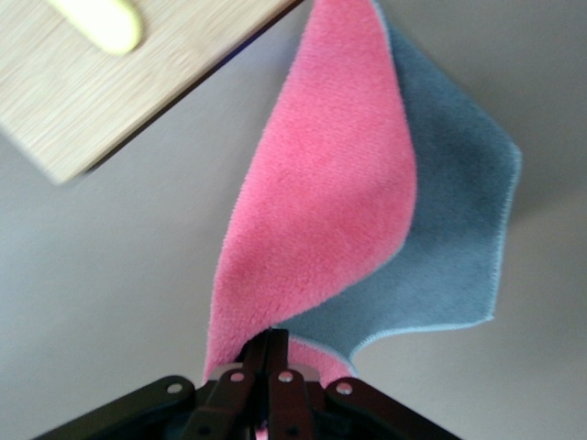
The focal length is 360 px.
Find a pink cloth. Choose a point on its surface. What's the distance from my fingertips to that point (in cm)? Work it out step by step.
Where the fingertips would meet: pixel (272, 350), depth ≈ 16.4 cm
Pink cloth: pixel (325, 206), depth ≈ 16.4 cm
Forward = object depth - fingertip depth = 16.4 - 16.4 = 0.0 cm
Right of the fingertips ≈ 2.4 cm
Down from the fingertips ≈ -6.7 cm
Total distance = √(forward² + right² + down²) = √(0.0² + 2.4² + (-6.7)²) = 7.1 cm
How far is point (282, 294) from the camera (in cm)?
14.7
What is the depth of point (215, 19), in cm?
16.8
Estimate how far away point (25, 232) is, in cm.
23.2
